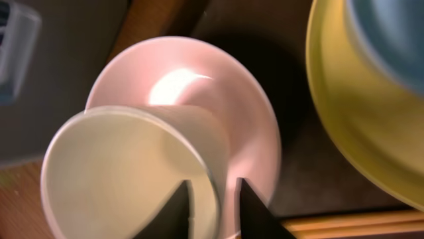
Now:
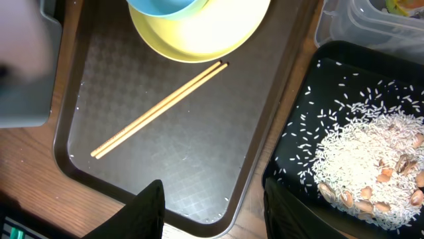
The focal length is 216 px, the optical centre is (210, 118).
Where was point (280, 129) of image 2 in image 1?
out of view
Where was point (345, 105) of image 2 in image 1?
out of view
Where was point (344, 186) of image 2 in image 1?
out of view
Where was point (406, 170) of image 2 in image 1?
out of view
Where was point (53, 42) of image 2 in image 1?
[106, 33]
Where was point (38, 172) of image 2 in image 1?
[36, 217]
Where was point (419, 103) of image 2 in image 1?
out of view
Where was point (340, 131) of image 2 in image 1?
out of view
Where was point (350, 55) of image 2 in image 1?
out of view
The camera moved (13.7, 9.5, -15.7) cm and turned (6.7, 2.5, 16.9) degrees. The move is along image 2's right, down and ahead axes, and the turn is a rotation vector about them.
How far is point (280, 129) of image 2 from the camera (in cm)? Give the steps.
Match in image 1: out of view, so can't triangulate
Depth ≈ 27.3 cm
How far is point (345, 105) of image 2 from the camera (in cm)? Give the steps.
Match in image 1: out of view, so can't triangulate
Depth ≈ 25.5 cm
